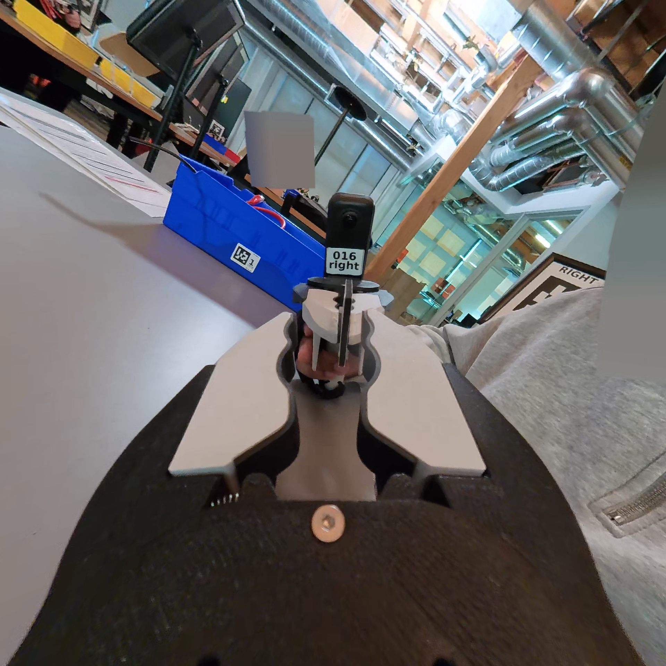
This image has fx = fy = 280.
1. For this image, determine the depth of the surface at (454, 181). Roughly is fine.
Approx. 265 cm.
2. Tell me the distance from the viewpoint to the surface at (210, 32). Roughly is fine.
Approx. 89 cm.
3. how much behind the surface at (596, 418) is the surface at (596, 0)
Roughly is fine.
Approx. 173 cm.
4. Straight-line distance, the surface at (454, 181) to the surface at (121, 156)? Roughly is fine.
Approx. 282 cm.
5. Are the camera and the surface at (121, 156) more than 130 cm apart? Return a boolean.
False
